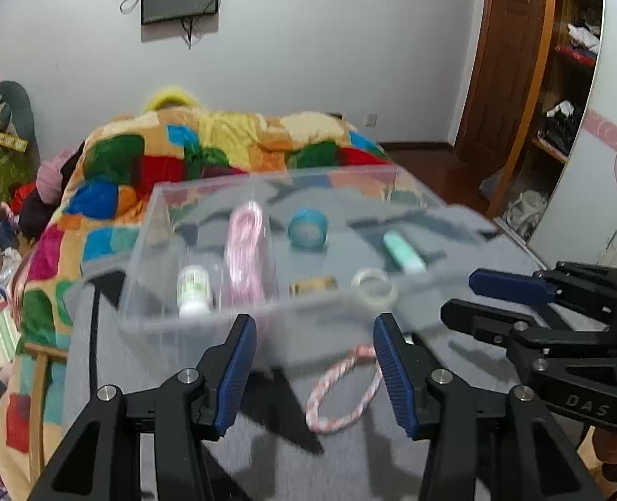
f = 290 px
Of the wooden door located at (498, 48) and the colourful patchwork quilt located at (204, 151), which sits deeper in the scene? wooden door
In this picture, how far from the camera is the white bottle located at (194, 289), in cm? 20.3
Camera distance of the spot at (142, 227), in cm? 18.5
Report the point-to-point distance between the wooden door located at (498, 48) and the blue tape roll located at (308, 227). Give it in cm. 227.7
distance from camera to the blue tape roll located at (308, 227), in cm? 27.6
